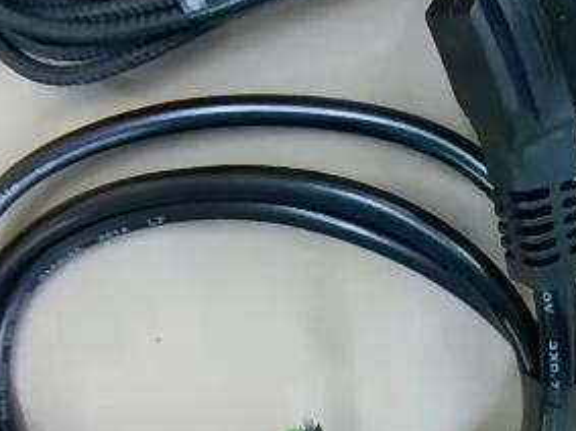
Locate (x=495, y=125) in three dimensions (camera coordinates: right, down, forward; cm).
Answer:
(3.3, -1.5, 11.5)

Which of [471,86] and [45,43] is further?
[45,43]

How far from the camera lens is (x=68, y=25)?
140 mm

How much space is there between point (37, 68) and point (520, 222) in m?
0.103

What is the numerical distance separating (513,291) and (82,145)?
0.096m

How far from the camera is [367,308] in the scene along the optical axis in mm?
163

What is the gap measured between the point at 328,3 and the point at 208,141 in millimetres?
39

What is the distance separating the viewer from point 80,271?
6.96 inches

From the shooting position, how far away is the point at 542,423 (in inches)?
5.37

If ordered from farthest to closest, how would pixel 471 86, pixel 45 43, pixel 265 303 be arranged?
pixel 265 303 → pixel 45 43 → pixel 471 86

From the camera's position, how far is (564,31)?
0.343ft

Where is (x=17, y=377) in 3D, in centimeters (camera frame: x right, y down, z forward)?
(-7.6, 4.3, 19.3)

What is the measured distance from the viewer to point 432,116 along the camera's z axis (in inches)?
5.76

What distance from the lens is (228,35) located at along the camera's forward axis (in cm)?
15.1

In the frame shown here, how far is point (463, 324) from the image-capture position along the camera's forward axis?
0.159 meters

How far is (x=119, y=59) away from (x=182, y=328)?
0.066m

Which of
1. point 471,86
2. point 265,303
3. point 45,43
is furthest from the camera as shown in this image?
point 265,303

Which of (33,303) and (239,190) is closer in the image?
(239,190)

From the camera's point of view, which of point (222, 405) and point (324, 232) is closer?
point (324, 232)

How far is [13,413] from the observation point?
197 millimetres

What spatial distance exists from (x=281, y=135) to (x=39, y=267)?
6.8 cm

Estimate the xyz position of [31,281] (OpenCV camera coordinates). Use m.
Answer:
(-0.064, 0.015, 0.176)
